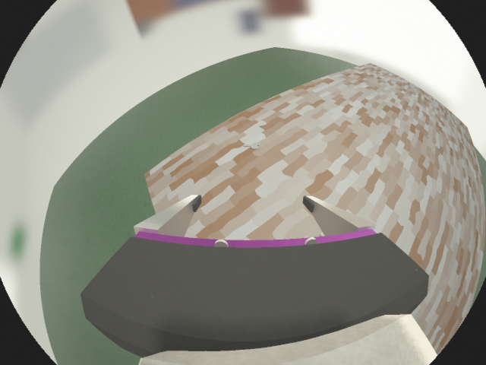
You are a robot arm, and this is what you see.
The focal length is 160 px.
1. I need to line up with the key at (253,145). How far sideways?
2.1 centimetres to the right
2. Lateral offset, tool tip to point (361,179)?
27.4 centimetres to the right
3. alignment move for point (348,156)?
27.1 centimetres to the right, then 1.8 centimetres up
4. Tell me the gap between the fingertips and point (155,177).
approx. 42.2 centimetres
